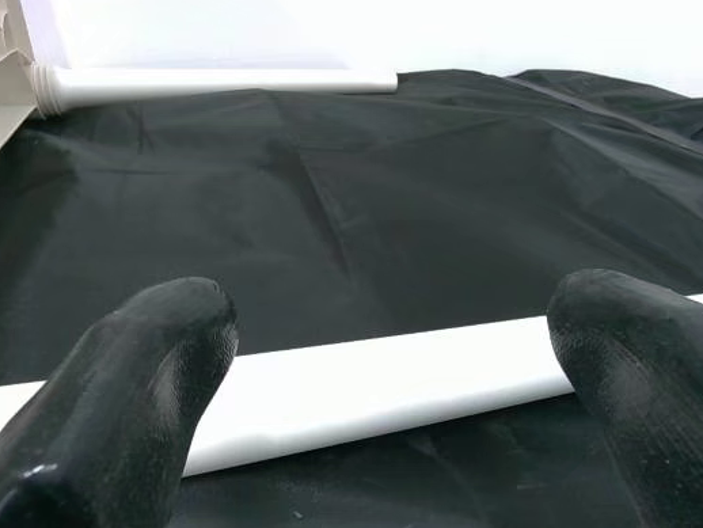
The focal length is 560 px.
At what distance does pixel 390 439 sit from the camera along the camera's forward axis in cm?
17.2

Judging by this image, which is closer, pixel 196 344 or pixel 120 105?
pixel 196 344

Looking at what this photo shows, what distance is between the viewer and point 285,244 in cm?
29.7

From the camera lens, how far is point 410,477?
15.9 centimetres

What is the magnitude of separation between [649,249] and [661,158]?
151 mm

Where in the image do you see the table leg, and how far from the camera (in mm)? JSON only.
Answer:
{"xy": [357, 391], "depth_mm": 179}

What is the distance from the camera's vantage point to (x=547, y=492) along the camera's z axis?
0.156m

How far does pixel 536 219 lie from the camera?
1.057 feet

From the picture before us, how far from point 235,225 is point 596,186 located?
9.01 inches

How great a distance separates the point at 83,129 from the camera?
0.487 m

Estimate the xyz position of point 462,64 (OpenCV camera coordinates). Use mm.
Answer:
(140, -254, 699)

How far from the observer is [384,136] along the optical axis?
43.6 centimetres

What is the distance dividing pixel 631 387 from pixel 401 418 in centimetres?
10.7

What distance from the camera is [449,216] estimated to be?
1.045 feet

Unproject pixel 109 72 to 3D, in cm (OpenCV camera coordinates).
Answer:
(-24.3, -19.2, 54.6)

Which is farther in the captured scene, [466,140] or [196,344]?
[466,140]

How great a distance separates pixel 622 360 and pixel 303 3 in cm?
63.4

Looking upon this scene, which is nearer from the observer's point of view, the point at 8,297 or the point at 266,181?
the point at 8,297
